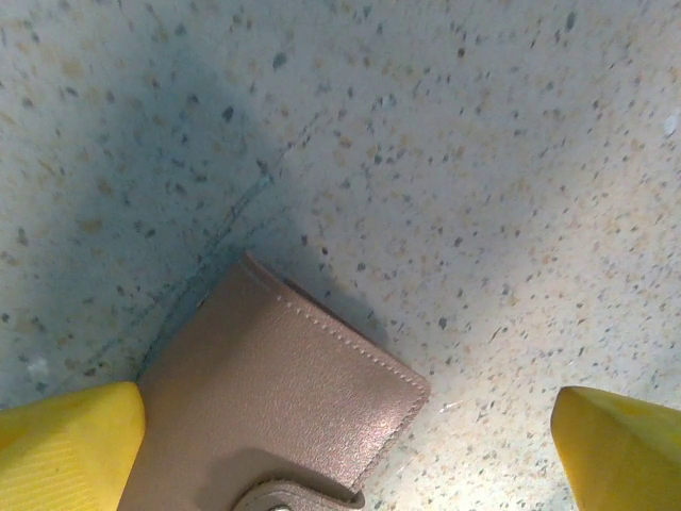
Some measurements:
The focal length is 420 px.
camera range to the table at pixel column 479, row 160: 5.2 inches
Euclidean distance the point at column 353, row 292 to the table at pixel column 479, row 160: 2.3 inches
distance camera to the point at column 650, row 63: 5.7 inches
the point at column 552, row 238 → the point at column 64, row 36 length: 6.1 inches
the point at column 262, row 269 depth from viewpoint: 3.9 inches
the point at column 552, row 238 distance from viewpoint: 5.9 inches
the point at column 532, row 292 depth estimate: 6.1 inches
